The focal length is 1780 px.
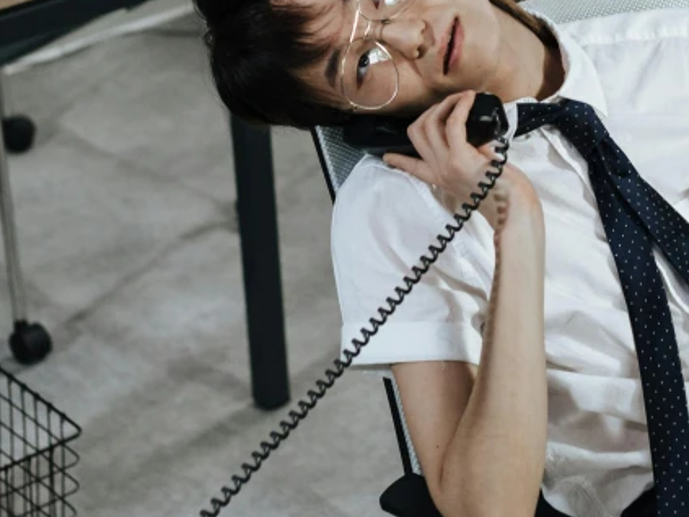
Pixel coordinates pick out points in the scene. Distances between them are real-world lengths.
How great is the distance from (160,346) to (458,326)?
5.02 feet

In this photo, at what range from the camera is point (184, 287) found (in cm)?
314

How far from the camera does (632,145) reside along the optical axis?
1667mm

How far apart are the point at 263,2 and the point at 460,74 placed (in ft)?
0.62

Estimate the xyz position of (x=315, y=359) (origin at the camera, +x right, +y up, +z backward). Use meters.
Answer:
(-0.05, -0.17, -2.94)

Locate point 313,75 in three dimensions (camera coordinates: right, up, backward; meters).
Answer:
(-0.03, 0.16, -1.57)

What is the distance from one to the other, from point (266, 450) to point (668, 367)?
392 mm

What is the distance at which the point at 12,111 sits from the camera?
3577 mm

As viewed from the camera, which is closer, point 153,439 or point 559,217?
point 559,217

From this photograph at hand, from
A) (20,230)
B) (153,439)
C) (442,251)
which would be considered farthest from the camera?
(20,230)

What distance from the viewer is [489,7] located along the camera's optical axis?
64.0 inches

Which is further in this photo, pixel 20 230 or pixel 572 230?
pixel 20 230

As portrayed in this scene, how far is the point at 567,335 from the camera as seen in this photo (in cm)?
161

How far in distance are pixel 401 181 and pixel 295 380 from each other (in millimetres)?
1345

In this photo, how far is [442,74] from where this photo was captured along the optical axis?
1585 millimetres

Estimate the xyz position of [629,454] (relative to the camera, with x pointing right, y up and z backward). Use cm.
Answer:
(26, -18, -162)

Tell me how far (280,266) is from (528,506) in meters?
1.57

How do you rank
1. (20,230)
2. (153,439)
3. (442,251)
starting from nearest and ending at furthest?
1. (442,251)
2. (153,439)
3. (20,230)

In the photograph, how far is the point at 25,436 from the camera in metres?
2.82

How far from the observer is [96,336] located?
303 cm

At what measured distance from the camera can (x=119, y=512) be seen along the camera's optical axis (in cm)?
264

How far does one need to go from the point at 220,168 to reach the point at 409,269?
194cm

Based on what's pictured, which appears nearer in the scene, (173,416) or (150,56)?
(173,416)
